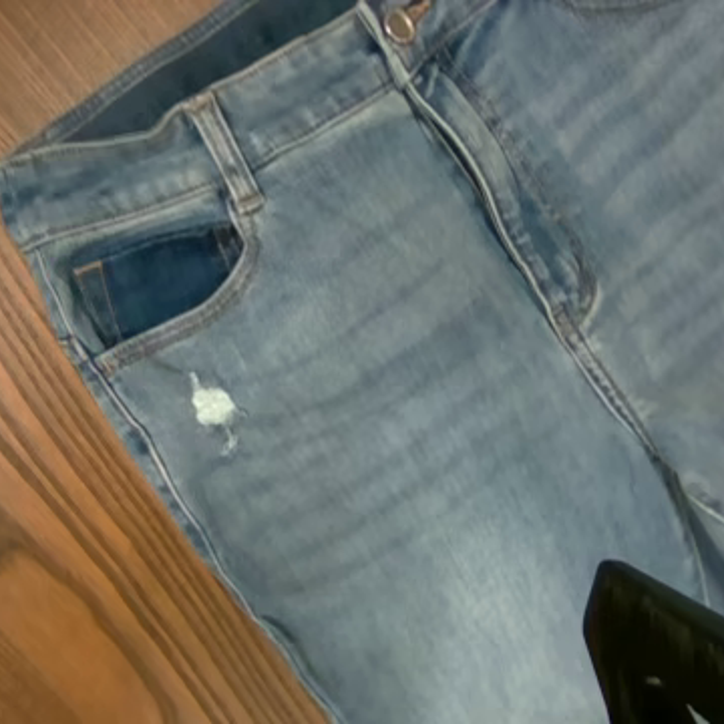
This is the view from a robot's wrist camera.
the jeans at column 473, row 268 horizontal offset from tool tip - 97 millimeters right
sensor-to-jeans at column 473, row 268 distance - 321 millimeters
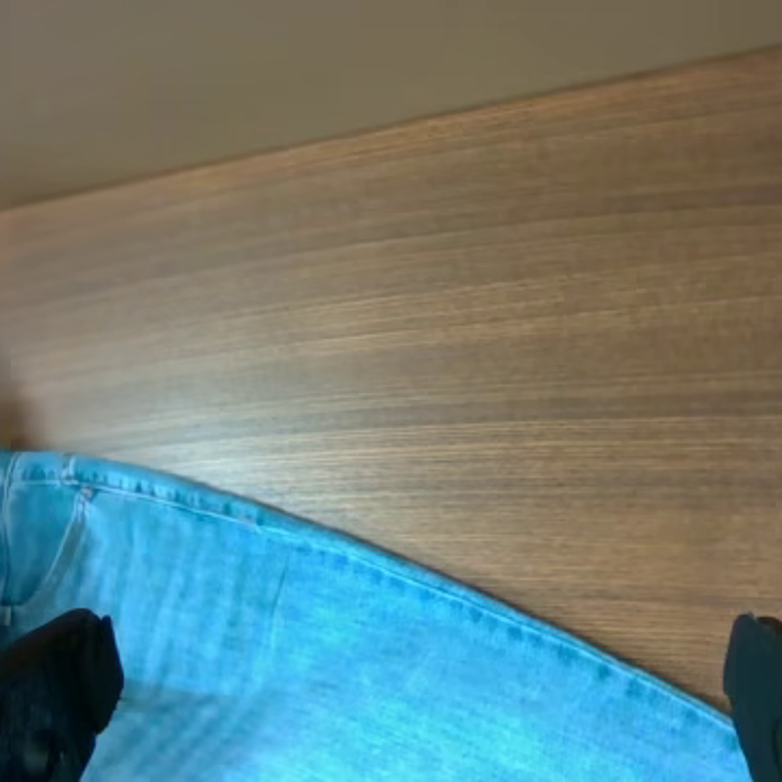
the jeans at column 324, row 665 horizontal offset from tool tip - 58 millimeters left
sensor-to-jeans at column 324, row 665 distance - 411 millimeters
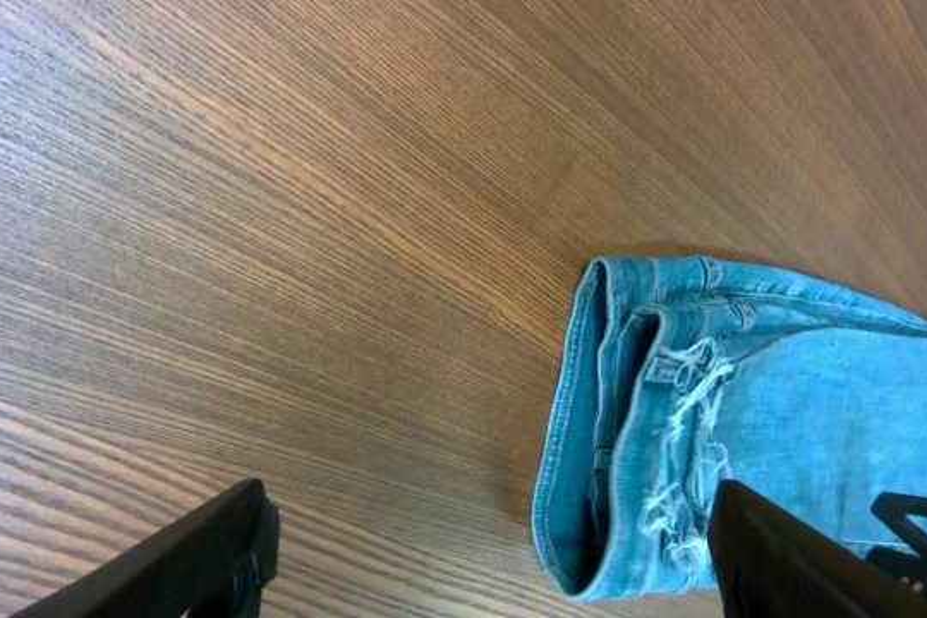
the jeans at column 747, row 375 horizontal offset from tool tip - 161 millimeters right
sensor-to-jeans at column 747, row 375 distance - 353 millimeters
